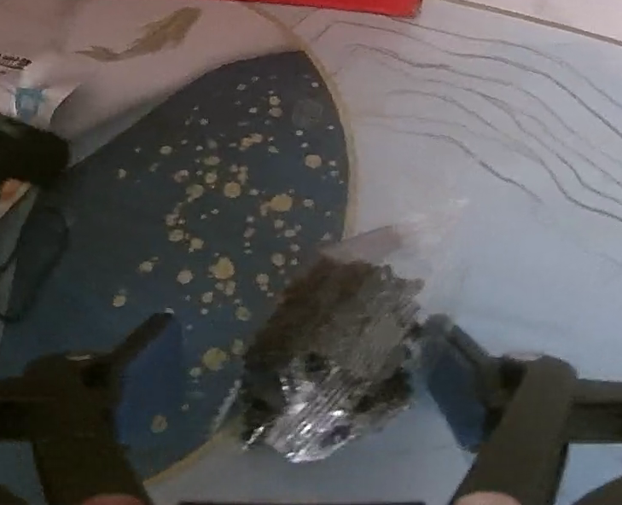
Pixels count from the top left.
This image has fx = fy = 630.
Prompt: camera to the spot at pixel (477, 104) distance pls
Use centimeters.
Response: around 22.3 centimeters

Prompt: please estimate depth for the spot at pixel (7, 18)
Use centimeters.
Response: around 25.6 centimeters

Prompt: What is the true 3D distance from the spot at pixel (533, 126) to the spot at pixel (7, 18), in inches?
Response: around 9.2 inches

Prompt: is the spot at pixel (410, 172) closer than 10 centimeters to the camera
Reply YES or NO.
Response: NO

